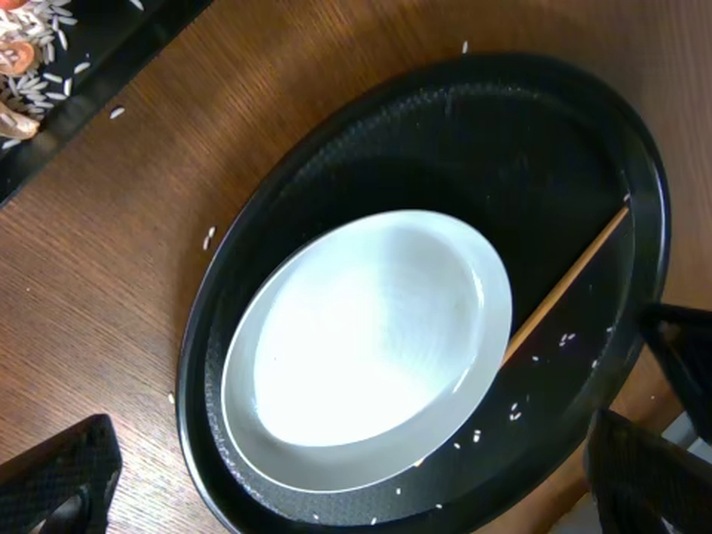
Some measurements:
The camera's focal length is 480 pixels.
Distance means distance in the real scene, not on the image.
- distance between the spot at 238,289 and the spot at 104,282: 0.060 metres
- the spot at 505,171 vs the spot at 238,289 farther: the spot at 505,171
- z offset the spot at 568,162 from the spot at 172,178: 0.090 metres
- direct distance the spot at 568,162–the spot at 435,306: 0.126 metres
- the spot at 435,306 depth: 0.304 metres
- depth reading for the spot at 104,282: 0.222 metres
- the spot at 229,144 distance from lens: 0.222 metres
